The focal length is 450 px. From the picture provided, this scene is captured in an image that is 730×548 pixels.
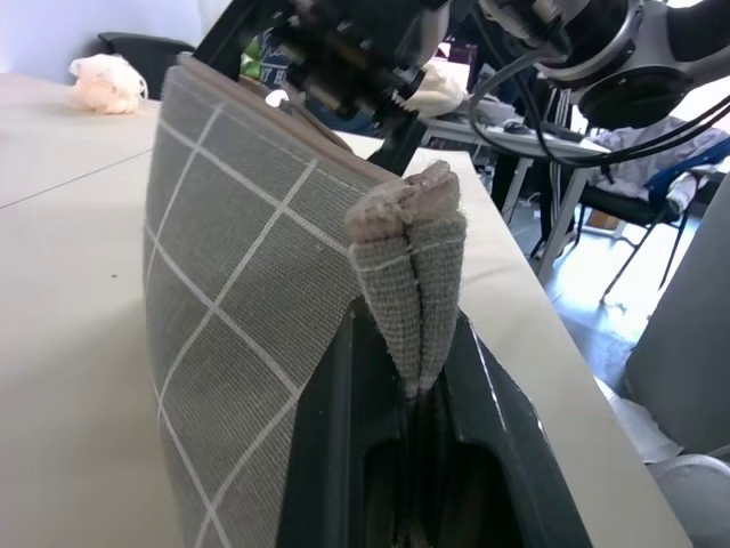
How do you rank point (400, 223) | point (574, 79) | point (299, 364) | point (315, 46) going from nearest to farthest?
point (400, 223), point (299, 364), point (315, 46), point (574, 79)

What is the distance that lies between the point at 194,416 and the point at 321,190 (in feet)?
0.248

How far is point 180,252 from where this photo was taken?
152 mm

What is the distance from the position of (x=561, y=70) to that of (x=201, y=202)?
26.3cm

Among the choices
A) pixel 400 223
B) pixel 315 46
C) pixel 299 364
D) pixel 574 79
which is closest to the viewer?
pixel 400 223

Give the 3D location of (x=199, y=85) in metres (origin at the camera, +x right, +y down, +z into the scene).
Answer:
(-0.058, -0.070, 0.161)

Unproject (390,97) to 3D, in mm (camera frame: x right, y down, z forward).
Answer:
(11, -71, 175)

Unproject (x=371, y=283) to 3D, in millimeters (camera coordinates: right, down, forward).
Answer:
(1, 1, 62)

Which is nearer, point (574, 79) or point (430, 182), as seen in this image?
point (430, 182)

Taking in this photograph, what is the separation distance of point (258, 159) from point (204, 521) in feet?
0.335

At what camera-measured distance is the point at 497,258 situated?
37.9cm

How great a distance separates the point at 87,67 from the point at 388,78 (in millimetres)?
548

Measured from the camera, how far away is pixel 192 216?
0.151 m

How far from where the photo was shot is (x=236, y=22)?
162mm

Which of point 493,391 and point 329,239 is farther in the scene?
point 329,239

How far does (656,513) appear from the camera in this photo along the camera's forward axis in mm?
179

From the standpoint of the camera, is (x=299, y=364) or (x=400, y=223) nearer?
(x=400, y=223)

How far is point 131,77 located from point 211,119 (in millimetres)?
539

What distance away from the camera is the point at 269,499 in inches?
4.07

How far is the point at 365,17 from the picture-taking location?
152 mm

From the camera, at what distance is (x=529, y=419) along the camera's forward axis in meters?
0.061

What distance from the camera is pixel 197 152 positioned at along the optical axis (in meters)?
0.156
